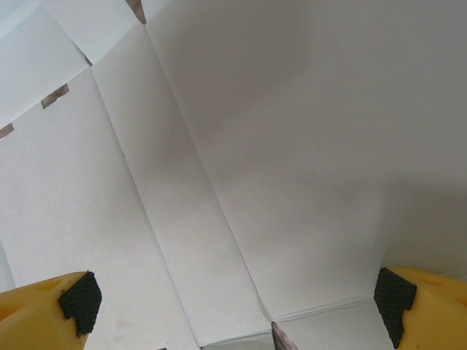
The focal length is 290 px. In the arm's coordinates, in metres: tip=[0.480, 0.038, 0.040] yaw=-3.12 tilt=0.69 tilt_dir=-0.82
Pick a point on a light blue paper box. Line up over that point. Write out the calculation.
Light blue paper box: at (255, 182)
Where the gripper would land: (267, 265)
Gap right in the image ≈ -0.004 m
Gap up in the image ≈ 0.033 m
Image right, in the arm's axes = (cos(yaw), sin(yaw)) = (cos(-3.12), sin(-3.12)) = (-1.000, -0.022)
Image up, in the arm's axes = (-sin(yaw), cos(yaw)) = (0.022, -1.000)
Move = gap right × image right + gap up × image up = -0.004 × (-1.000, -0.022) + 0.033 × (0.022, -1.000) = (0.005, -0.033) m
New position = tip + move = (0.480, 0.038) + (0.005, -0.033) = (0.485, 0.005) m
Distance to move = √(0.005² + (-0.033)²) = 0.033 m
Lined up before moving (within 0.02 m)? 0.033 ≥ 0.02, so no
